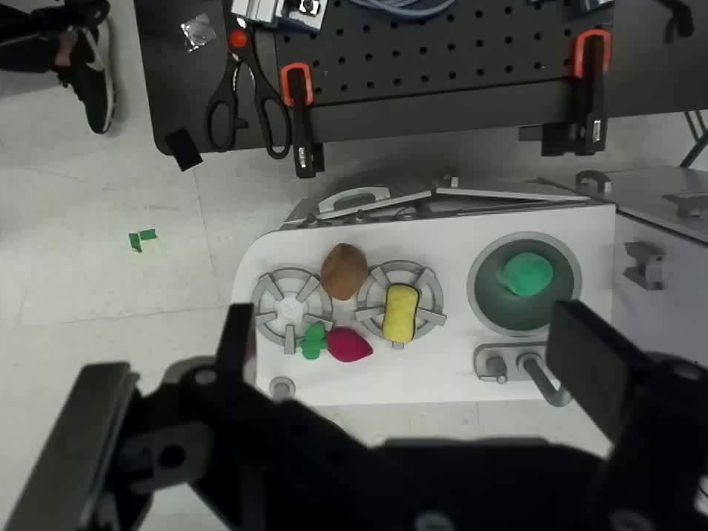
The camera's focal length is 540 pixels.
(1) Point to the sink. Write None for anything that's not in the picture.
Solution: x=523, y=324
(2) Determine the distance from the point at x=118, y=386 to the black table at pixel x=411, y=122. [inches] Roughly is fine. Say it as you would aloud. Write None for anything that's not in the picture.
Solution: Twenty-five inches.
(3) Distance of the point at x=19, y=310 from the lens in inches? Roughly is fine. Say it as you would aloud.
Solution: Fifty-four inches.
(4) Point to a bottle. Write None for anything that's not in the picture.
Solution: None
